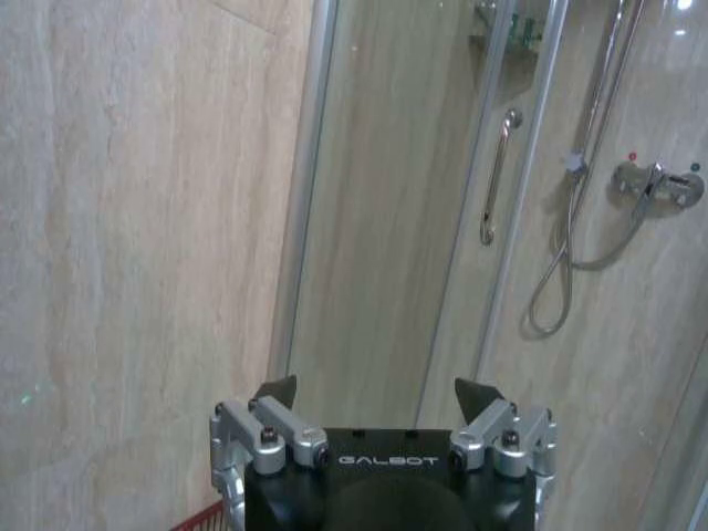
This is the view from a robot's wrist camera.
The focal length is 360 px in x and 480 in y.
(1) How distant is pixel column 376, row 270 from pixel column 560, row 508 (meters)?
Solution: 0.98 meters.
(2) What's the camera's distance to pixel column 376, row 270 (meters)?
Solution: 0.70 meters.
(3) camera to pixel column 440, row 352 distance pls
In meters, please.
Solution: 0.62 meters.
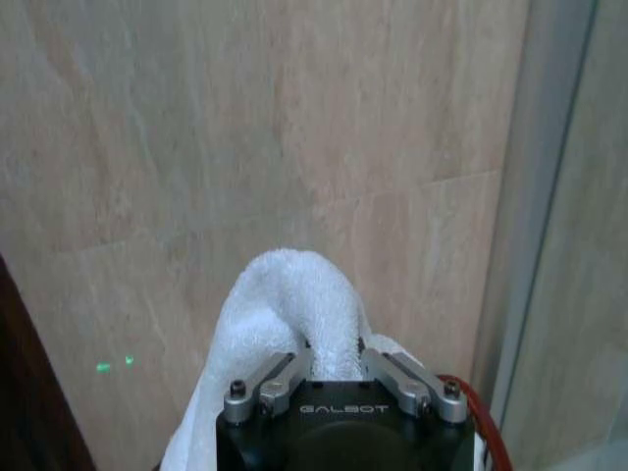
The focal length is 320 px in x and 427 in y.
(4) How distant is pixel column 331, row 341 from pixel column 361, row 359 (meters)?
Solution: 0.02 meters.
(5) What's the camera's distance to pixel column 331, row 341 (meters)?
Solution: 0.17 meters.
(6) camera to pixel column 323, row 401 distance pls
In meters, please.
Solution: 0.13 meters.
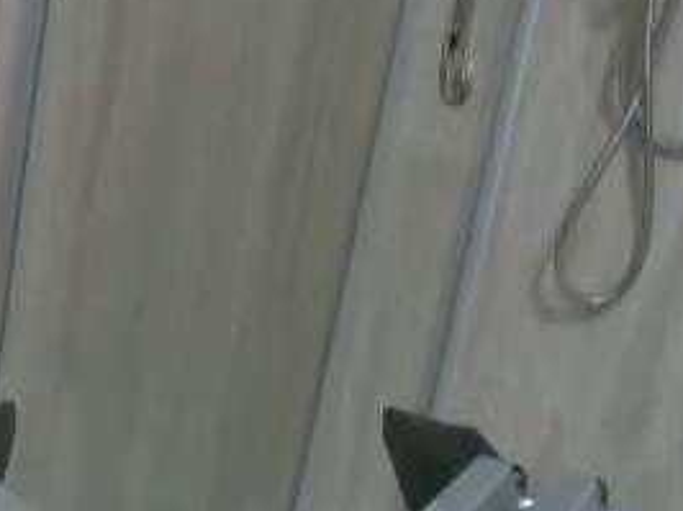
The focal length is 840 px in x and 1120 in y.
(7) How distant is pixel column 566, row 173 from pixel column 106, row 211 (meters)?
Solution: 0.80 meters.
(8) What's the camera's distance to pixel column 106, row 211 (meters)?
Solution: 0.74 meters.
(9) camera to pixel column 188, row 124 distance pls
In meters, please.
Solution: 0.69 meters.
